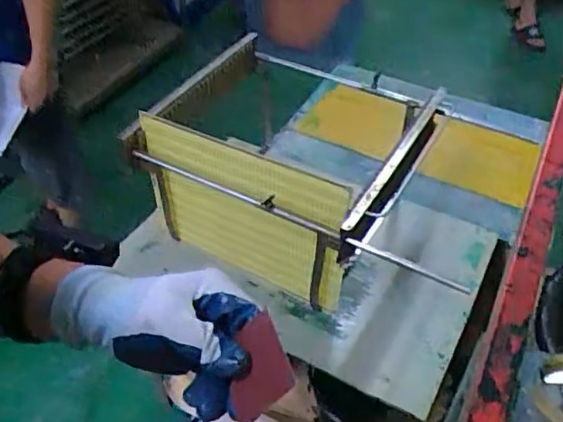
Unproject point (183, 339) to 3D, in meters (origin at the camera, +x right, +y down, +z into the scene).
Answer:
(-0.066, 0.087, 0.392)

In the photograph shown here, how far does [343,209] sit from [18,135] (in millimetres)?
894

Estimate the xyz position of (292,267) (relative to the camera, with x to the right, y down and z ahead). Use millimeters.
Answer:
(21, 103, 1065)

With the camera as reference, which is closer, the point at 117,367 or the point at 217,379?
the point at 217,379

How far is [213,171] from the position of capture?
101.3 cm

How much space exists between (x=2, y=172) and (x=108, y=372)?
1.964 feet

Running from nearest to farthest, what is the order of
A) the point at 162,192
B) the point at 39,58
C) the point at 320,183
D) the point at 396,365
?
1. the point at 320,183
2. the point at 396,365
3. the point at 162,192
4. the point at 39,58

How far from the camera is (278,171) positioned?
92.6 centimetres

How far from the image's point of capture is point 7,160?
1392 millimetres

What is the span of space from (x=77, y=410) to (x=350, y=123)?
1.080m

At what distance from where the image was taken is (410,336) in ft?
3.333

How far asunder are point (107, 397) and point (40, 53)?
35.16 inches

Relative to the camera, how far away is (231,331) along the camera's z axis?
40.1 cm

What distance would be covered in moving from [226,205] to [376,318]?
1.141 ft

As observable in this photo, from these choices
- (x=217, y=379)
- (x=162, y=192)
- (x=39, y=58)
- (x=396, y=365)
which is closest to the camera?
(x=217, y=379)

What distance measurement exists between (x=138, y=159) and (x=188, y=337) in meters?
0.721

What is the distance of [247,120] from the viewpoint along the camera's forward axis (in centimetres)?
146.1

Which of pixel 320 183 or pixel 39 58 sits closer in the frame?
pixel 320 183

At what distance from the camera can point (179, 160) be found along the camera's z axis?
1047 millimetres

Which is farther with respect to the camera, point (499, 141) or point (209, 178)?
point (499, 141)

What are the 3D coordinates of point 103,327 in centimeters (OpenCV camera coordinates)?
(-12.8, 8.4, 41.8)

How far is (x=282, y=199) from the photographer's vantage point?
95.8cm

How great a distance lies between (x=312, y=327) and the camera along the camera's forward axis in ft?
3.505
